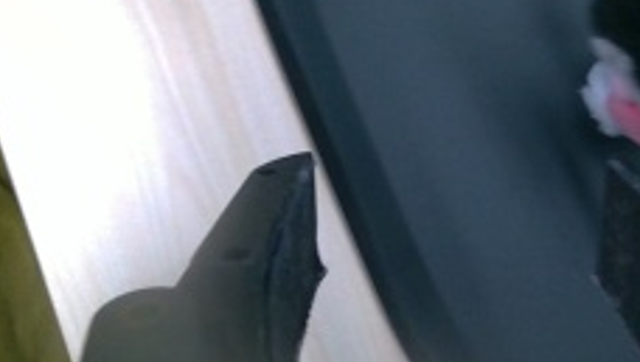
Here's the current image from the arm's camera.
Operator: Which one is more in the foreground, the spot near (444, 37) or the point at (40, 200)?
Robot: spot near (444, 37)
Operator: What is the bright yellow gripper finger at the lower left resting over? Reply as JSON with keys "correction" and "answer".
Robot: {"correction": "The gripper finger at the lower left is black, not bright yellow.", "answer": "It is over a pale wood-grain surface, beside the edge of a dark tray-like object."}
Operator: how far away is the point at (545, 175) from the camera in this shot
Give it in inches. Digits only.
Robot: 9.3
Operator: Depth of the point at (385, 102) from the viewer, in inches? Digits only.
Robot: 9.9
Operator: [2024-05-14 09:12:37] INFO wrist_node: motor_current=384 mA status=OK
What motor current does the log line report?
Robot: The log line reports a motor current of 384 mA.
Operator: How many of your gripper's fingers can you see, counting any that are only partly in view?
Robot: Two fingers.
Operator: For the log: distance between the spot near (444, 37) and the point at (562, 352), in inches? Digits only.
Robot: 5.4
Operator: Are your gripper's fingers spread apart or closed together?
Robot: Spread apart.
